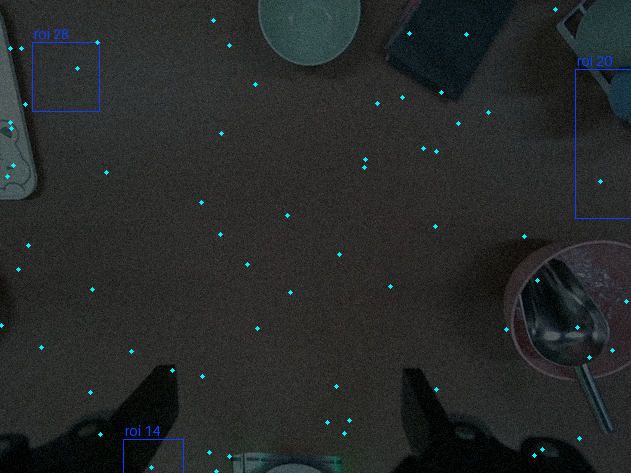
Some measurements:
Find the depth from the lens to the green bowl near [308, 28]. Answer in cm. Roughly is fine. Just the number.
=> 48
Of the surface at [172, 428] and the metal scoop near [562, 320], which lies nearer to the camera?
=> metal scoop near [562, 320]
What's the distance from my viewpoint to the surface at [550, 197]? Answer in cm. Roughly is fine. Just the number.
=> 54
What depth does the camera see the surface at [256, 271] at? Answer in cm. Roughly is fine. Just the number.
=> 58
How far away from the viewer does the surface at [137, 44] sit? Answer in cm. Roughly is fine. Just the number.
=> 51
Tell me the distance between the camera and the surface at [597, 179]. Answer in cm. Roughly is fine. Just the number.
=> 53
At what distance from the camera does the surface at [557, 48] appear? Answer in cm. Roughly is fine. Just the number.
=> 49
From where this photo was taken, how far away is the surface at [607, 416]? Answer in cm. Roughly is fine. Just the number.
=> 50
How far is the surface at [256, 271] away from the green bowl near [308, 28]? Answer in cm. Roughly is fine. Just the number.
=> 34
